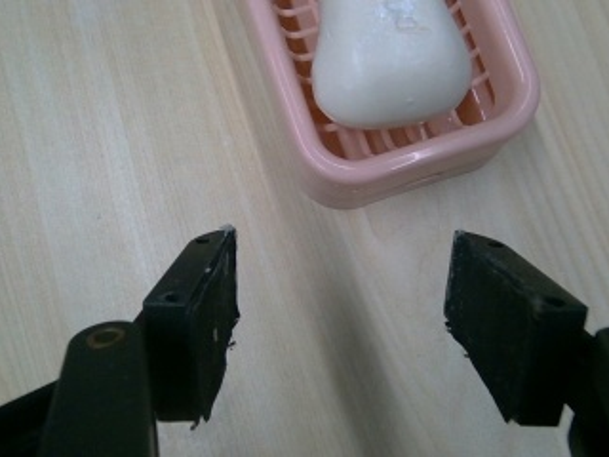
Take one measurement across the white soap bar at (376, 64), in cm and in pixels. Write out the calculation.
Actual size ≈ 4.8 cm
Edge pixels: (313, 64), (469, 64)
Size in pixels = 469 − 313 = 156 px
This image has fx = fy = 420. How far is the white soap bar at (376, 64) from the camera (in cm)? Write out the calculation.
Distance = focal length × actual size ÷ size in pixels = 420 × 4.8 ÷ 156 = 12.9 cm
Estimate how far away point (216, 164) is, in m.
0.166
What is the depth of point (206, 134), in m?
0.168
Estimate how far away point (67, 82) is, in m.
0.173
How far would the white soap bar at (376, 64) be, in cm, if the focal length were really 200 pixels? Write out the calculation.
Distance = focal length × actual size ÷ size in pixels = 200 × 4.8 ÷ 156 = 6.2 cm
